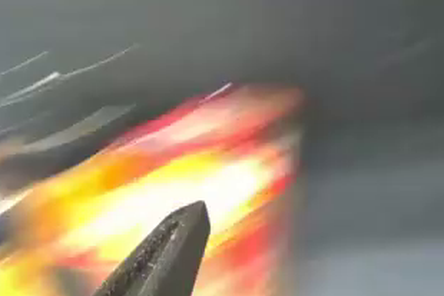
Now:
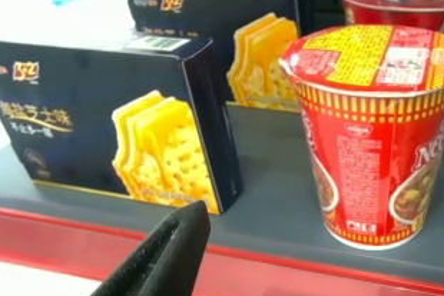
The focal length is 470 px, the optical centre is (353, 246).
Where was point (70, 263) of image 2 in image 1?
out of view
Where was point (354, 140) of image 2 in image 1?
hidden
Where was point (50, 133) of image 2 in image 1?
out of view
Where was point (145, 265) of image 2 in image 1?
on the gripper
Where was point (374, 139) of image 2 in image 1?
hidden
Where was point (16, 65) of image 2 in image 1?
out of view
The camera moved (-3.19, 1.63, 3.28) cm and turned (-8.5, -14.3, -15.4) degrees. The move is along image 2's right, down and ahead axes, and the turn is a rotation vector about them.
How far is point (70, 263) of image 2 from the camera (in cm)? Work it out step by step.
In image 1: out of view, so can't triangulate
Estimated depth ≈ 31.9 cm
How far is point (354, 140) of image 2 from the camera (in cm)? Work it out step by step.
In image 1: hidden, so can't triangulate
Estimated depth ≈ 22.8 cm
